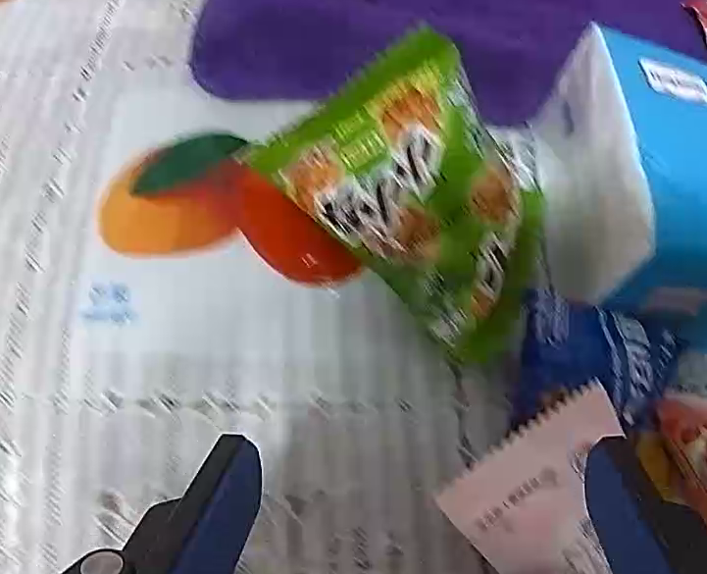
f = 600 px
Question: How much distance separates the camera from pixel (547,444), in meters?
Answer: 0.136m

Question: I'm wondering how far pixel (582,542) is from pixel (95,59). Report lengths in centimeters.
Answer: 21.6cm

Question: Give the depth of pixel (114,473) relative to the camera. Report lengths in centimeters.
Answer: 13.6cm

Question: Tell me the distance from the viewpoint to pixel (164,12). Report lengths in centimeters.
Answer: 21.0cm

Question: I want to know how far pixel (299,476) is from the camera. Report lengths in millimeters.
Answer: 145mm

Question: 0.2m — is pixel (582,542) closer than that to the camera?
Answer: yes

